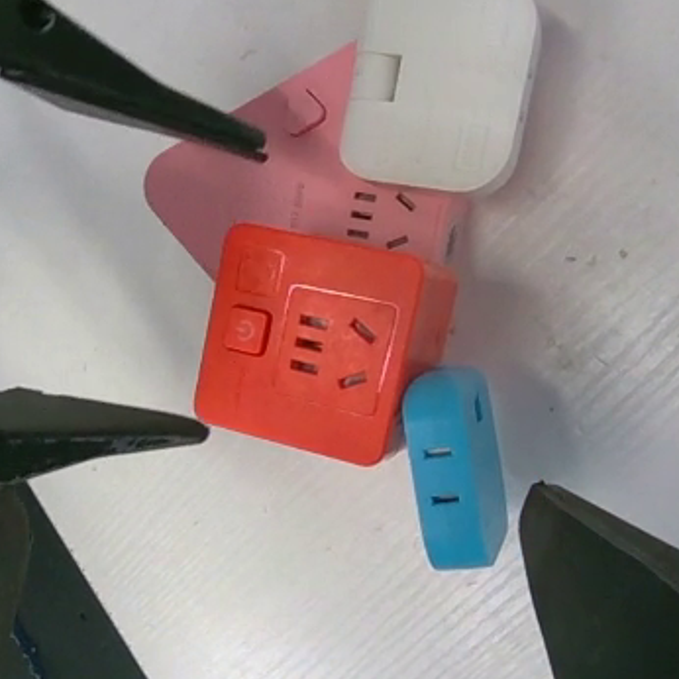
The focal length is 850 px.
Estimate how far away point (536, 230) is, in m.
0.288
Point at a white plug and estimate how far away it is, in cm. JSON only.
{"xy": [452, 28], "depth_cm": 25.6}
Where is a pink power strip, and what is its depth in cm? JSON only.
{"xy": [210, 191], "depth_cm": 30.7}
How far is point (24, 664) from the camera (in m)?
0.432
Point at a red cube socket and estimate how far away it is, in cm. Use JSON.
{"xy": [332, 309], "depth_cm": 23.2}
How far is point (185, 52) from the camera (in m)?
0.366
